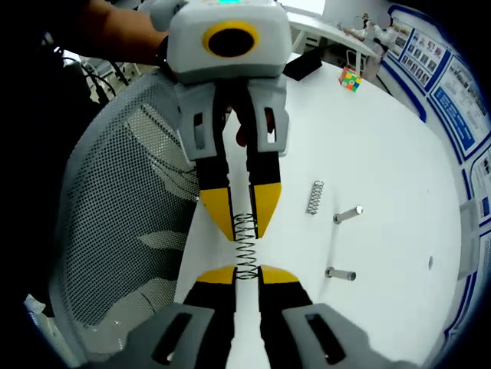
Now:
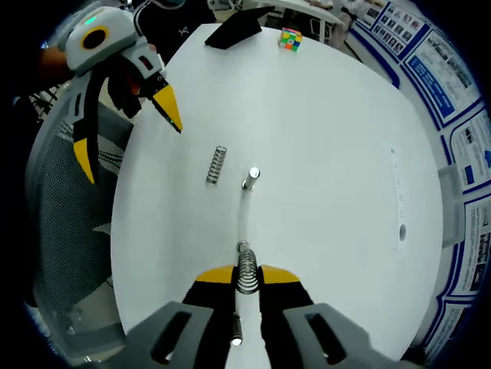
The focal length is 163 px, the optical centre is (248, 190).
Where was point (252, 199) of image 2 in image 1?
[339, 231]
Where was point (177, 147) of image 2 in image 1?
hidden
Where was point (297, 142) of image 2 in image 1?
[369, 183]
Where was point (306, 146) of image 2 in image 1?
[374, 186]
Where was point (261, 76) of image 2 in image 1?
[336, 116]
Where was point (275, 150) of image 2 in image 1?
[355, 188]
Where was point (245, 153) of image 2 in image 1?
[334, 189]
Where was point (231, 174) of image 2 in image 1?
[325, 207]
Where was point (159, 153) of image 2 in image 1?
hidden
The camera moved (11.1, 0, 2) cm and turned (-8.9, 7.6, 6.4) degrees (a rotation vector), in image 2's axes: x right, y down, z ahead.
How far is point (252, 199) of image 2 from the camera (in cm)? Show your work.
In image 1: (339, 231)
Lens distortion: too large to triangulate
Depth ≈ 21.9 cm
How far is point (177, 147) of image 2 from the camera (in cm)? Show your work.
In image 1: hidden, so can't triangulate
Depth ≈ 22.2 cm
